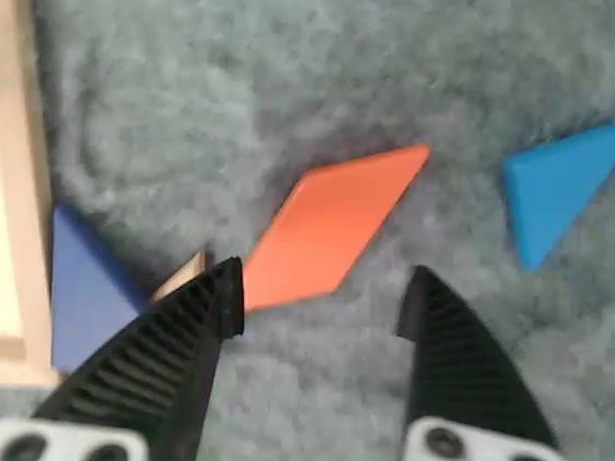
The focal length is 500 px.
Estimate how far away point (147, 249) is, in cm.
15.4
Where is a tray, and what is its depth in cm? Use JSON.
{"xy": [31, 154], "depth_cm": 13.6}
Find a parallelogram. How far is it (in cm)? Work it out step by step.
Pixel: (336, 222)
Opposite edges: (289, 194), (365, 247)
Span in the image = sqrt((365 - 289)**2 + (247 - 194)**2) = 93 px
Real span ~ 2.8 cm
Depth = focal length * real span / span in the image = 500 * 2.8 / 93 = 15.1 cm
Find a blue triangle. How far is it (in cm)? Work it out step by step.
Pixel: (562, 187)
Opposite edges: (520, 152), (586, 204)
Span in the image = sqrt((586 - 520)**2 + (204 - 152)**2) = 84 px
Real span ~ 2.3 cm
Depth = focal length * real span / span in the image = 500 * 2.3 / 84 = 13.7 cm
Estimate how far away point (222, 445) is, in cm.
17.6
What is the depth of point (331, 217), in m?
0.144
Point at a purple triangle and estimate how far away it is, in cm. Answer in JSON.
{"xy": [86, 290], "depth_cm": 14.7}
